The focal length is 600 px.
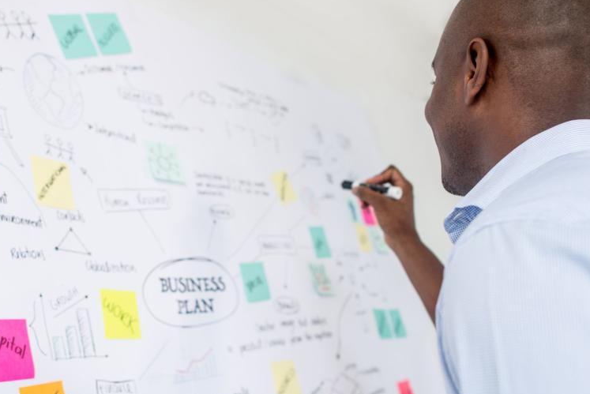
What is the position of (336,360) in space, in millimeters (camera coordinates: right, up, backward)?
(87, -343, -1237)

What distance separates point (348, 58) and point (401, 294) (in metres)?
0.67

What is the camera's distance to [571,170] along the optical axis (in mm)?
688

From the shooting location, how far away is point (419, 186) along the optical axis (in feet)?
5.94

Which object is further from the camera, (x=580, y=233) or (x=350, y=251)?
(x=350, y=251)

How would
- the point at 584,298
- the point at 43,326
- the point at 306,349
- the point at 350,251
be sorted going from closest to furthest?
the point at 584,298, the point at 43,326, the point at 306,349, the point at 350,251

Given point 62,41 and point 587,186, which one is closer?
point 587,186

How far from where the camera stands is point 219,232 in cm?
108

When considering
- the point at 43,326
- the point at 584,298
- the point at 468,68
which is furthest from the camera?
the point at 468,68

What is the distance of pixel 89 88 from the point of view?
956 millimetres

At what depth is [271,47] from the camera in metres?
1.42

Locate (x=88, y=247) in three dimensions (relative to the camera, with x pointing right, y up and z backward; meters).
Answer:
(-0.30, -0.07, -0.86)

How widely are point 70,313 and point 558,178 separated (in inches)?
25.1

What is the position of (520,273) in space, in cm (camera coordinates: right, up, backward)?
(22, -8, -60)

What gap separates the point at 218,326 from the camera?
1.01m

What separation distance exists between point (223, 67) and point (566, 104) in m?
0.68

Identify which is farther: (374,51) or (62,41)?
(374,51)

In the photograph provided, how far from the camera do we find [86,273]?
2.76ft

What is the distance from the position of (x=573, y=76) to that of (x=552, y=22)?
0.28 feet

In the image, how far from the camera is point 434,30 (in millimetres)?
2164

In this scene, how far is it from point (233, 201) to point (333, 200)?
35 centimetres

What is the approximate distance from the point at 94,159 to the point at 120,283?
20cm

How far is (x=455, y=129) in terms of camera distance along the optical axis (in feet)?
3.08
